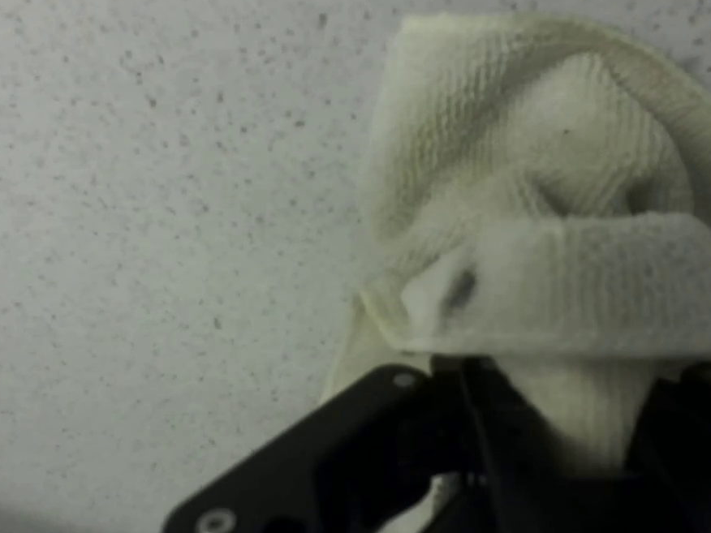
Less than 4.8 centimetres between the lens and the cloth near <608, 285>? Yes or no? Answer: No
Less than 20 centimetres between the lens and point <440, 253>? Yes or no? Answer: Yes
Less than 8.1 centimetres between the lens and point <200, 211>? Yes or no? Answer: No
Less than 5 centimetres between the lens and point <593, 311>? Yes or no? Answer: No
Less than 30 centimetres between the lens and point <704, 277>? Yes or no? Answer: Yes
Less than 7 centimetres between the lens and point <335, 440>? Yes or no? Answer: No
